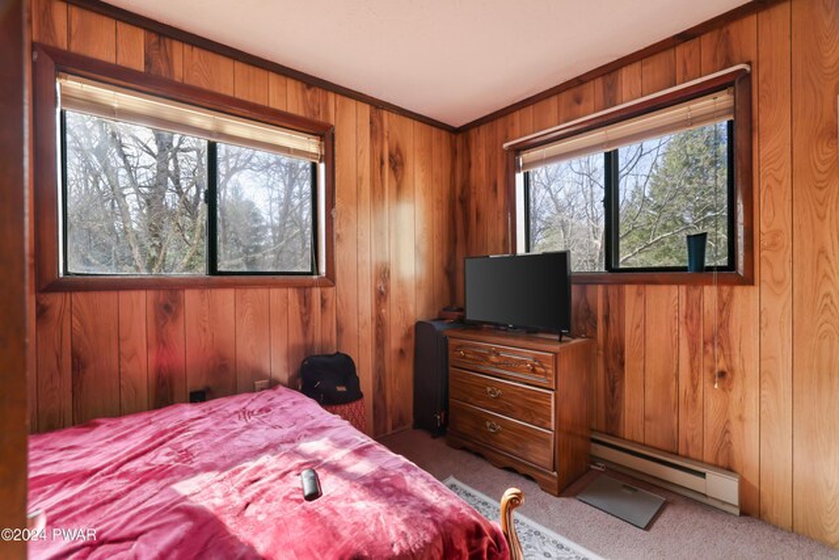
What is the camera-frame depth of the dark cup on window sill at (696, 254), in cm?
204.1
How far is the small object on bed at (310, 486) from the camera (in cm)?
107.8
